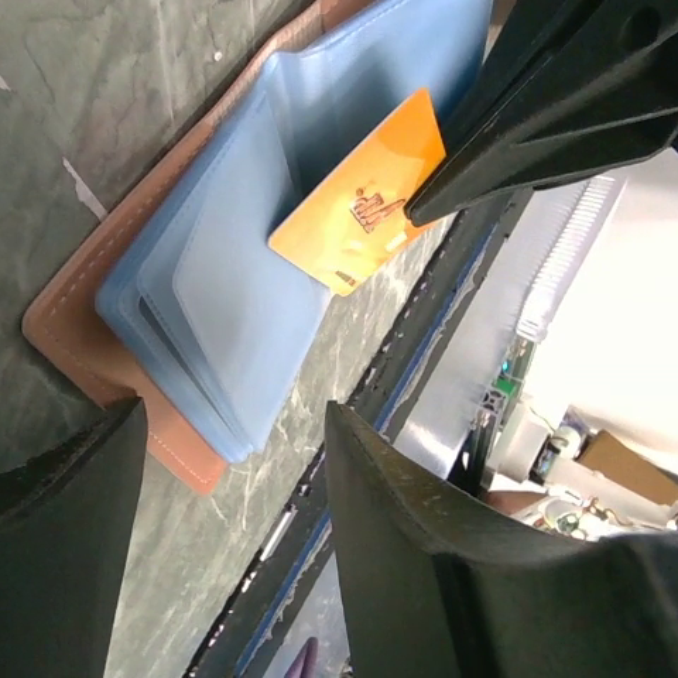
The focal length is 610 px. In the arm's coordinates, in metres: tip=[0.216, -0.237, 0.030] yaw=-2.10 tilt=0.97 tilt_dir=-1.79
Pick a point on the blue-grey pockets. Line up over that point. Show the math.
Blue-grey pockets: at (226, 283)
Going straight down, the gripper lands at: (194, 393)
Error right in the picture ≈ 0.014 m
Error up in the picture ≈ 0.026 m
Picture right, in the arm's axes = (cos(yaw), sin(yaw)) = (cos(-2.10), sin(-2.10)) = (-0.505, -0.863)
Picture up, in the arm's axes = (-sin(yaw), cos(yaw)) = (0.863, -0.505)
Move = error right · picture right + error up · picture up = 0.014 · (-0.505, -0.863) + 0.026 · (0.863, -0.505) = (0.015, -0.025) m
New position = tip + move = (0.216, -0.237) + (0.015, -0.025) = (0.231, -0.262) m
Distance to move = √(0.015² + (-0.025)²) = 0.029 m
Lined up before moving (within 0.02 m)? 0.029 ≥ 0.02, so no
